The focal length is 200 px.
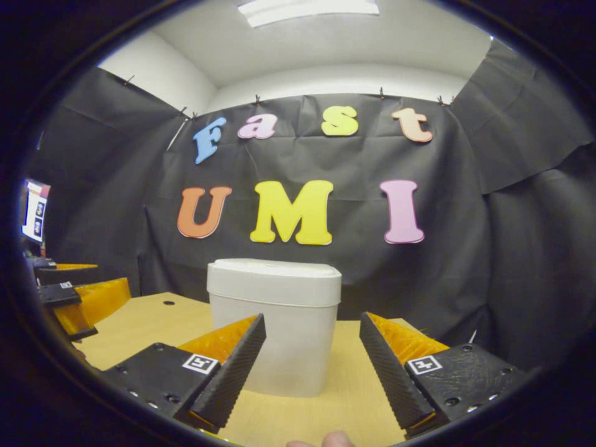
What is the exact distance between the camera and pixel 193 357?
64 millimetres

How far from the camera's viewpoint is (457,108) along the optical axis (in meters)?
0.65

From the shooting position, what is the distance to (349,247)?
28.94 inches

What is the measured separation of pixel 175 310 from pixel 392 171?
112.9 cm

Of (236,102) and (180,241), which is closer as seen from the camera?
(180,241)

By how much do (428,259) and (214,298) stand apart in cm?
74.8

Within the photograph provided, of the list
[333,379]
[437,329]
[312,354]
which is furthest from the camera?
[437,329]

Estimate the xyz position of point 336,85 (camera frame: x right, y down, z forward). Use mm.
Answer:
(272, -1267, 1206)

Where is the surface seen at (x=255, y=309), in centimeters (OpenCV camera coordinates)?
(-6.2, 13.4, 24.7)

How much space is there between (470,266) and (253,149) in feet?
3.90

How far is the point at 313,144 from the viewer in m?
0.88

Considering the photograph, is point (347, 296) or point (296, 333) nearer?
point (296, 333)

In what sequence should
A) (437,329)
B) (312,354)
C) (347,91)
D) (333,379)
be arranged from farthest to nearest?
(347,91) > (437,329) > (333,379) > (312,354)

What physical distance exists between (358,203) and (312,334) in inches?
24.96

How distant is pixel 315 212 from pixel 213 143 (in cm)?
79.1

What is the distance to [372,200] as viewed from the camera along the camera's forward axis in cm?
75.5

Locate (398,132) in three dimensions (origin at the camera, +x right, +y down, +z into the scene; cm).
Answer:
(47.3, -51.3, 78.0)

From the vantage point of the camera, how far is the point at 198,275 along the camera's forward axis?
83.0cm

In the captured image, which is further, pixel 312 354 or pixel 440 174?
pixel 440 174

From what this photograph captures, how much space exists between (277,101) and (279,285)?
4.063 feet

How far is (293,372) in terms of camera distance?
23.3cm

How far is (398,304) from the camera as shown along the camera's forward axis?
65.6 centimetres

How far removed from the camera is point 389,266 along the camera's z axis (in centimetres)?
68.2
